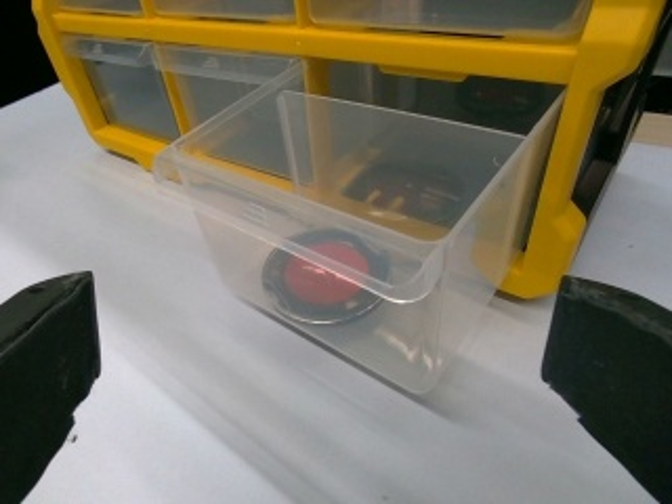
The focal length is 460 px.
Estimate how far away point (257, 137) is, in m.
0.218
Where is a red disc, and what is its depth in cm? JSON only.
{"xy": [316, 286], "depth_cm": 17.6}
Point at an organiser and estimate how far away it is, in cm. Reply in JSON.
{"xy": [381, 288], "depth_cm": 12.2}
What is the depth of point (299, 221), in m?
0.140
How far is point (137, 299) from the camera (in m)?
0.270
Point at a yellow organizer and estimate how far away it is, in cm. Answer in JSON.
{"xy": [576, 47], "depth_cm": 15.2}
